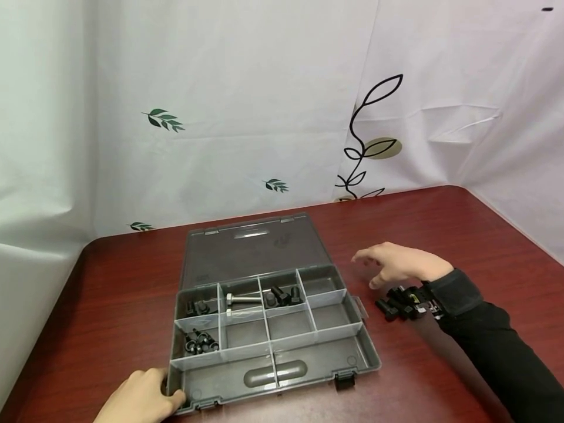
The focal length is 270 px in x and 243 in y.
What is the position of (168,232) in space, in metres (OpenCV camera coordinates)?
(-0.284, 0.058, 0.671)

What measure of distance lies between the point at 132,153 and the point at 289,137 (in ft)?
1.02

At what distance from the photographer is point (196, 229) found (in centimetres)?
65.0

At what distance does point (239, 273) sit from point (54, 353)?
0.41m

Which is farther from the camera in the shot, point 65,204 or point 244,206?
point 244,206

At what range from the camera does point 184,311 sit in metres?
0.49

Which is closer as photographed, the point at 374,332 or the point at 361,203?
the point at 374,332

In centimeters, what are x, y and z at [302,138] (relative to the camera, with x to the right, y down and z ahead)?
(4.3, -16.9, 56.4)

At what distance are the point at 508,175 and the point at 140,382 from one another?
0.82 m

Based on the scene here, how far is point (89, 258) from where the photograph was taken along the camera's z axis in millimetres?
622

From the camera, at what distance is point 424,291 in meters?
0.39

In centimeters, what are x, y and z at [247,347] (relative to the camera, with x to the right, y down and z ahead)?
(-5.3, 23.4, 41.9)

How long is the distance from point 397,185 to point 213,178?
0.47 m

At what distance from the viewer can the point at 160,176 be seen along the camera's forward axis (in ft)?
1.86

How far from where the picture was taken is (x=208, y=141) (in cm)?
52.8

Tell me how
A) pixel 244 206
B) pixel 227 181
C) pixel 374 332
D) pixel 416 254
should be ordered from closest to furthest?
pixel 416 254
pixel 374 332
pixel 227 181
pixel 244 206

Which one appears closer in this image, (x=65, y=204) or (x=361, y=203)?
(x=65, y=204)

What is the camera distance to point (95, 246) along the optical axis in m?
0.65

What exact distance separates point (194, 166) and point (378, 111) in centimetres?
39.6

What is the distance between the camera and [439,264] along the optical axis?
381 millimetres

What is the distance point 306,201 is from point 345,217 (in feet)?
0.37

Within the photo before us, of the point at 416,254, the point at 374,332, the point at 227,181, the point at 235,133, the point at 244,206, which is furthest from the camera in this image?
the point at 244,206

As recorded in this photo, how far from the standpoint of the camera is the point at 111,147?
49.9cm
